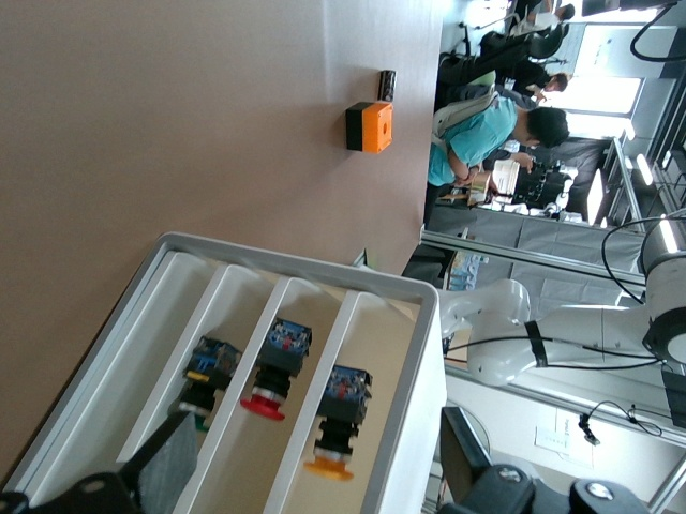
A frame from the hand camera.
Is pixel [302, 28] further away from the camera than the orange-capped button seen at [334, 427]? yes
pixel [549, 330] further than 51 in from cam no
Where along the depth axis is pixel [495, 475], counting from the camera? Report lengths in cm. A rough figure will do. About 10 cm.
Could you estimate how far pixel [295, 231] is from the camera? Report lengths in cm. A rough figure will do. The camera is 69 cm from pixel [295, 231].
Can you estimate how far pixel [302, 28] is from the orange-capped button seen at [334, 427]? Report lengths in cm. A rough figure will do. Estimated: 54 cm.
